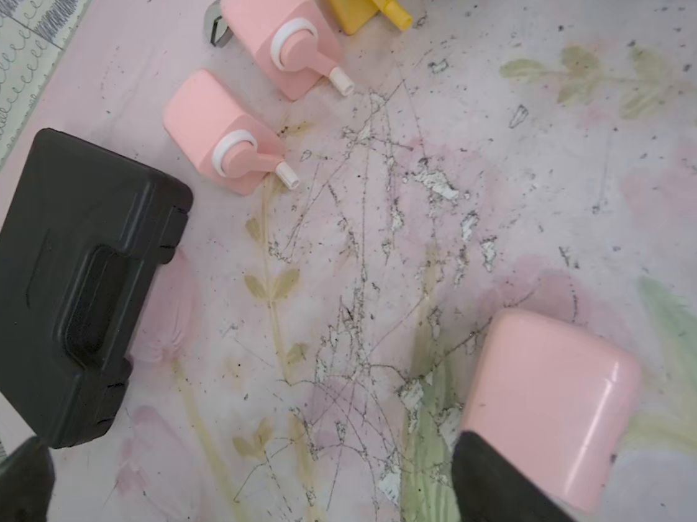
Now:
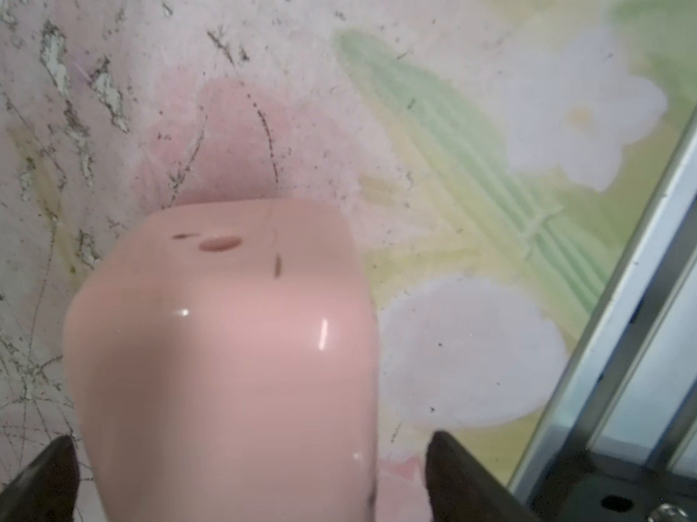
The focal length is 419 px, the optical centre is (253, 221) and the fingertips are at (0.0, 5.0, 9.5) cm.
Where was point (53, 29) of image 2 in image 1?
[474, 214]
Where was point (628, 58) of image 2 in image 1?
out of view
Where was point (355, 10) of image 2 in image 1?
[657, 271]
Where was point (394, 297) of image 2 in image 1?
[633, 448]
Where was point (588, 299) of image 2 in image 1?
out of view
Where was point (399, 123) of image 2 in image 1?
[670, 341]
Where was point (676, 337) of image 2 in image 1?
out of view
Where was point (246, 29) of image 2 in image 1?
[583, 254]
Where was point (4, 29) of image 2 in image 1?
[449, 205]
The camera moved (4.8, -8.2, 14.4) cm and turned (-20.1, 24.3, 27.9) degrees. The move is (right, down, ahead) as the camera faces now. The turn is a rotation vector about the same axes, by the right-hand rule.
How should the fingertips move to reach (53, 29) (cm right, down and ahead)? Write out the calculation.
Match in image 1: (474, 214)
Lens distortion: small
Without the rotation = (474, 214) rotated by (20.1, -24.3, -27.9) degrees = (231, 10)
Disparity in x = 231 - 53 = 178 px
Pixels from centre = 231 - 253 = -22 px
Depth = (focal length * move right - pixels from centre * move ahead) / disparity = (419 * 4.8 - (-22) * 14.4) / 178 = (2011.2 - (-316.8)) / 178 = 2328 / 178 = 13.1 cm
Right of the camera ≈ -6.3 cm
Down from the camera ≈ -5.6 cm
Offset = (right, down, depth) - fingertips = (-6.3, -5.6, 13.1) - (0.0, 5.0, 9.5) = (-6.3, -10.6, 3.6) cm
Between the fingers? no
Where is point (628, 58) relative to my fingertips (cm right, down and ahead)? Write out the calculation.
Match in image 1: out of view, so can't triangulate
Depth ≈ 11.8 cm
Right of the camera ≈ 10.6 cm
Down from the camera ≈ -4.3 cm
Offset = (right, down, depth) - fingertips = (10.6, -4.3, 11.8) - (0.0, 5.0, 9.5) = (10.6, -9.3, 2.3) cm
Between the fingers? no
